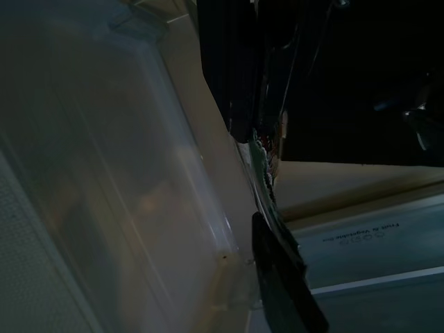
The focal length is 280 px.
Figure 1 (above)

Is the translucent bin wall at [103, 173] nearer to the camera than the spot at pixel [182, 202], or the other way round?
translucent bin wall at [103, 173]
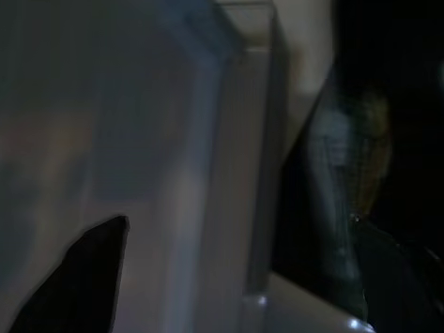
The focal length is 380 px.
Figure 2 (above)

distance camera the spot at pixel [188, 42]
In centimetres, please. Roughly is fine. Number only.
44
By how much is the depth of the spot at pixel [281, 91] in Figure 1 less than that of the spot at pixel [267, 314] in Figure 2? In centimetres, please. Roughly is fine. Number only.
66
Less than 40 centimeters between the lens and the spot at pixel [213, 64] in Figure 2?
no
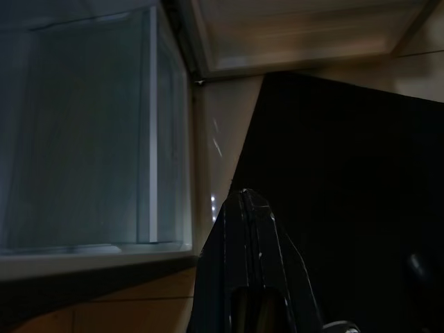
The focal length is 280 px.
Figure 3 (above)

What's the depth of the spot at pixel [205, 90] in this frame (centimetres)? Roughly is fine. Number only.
82
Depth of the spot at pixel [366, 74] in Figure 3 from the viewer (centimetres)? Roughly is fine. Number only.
80
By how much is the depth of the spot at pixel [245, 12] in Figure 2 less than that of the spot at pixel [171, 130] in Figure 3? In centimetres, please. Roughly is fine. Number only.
20
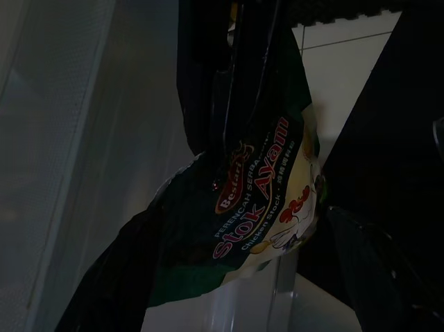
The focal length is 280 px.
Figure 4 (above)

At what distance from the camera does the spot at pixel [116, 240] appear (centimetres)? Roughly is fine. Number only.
9
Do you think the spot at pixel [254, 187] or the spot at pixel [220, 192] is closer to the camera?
spot at pixel [220, 192]
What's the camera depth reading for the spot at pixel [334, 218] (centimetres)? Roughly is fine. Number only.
12
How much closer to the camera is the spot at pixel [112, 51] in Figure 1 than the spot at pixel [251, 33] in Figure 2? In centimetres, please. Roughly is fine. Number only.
10
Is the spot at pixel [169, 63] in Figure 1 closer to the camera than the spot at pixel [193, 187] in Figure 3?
yes
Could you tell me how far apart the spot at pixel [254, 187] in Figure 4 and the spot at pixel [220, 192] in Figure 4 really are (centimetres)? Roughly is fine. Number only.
3
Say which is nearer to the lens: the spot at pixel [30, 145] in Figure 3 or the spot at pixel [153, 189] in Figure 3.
spot at pixel [153, 189] in Figure 3
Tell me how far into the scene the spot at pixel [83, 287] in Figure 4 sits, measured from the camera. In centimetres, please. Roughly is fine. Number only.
7
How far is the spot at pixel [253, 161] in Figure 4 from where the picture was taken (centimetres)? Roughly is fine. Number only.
14
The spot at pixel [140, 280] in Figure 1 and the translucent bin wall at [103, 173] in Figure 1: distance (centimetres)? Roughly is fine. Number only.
13
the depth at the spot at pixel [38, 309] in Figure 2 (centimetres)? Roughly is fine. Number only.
7
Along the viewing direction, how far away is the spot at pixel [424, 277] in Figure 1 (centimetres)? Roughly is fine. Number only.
46
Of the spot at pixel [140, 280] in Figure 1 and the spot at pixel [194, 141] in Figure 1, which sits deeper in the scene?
spot at pixel [194, 141] in Figure 1
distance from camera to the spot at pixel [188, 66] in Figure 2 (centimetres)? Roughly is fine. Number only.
45
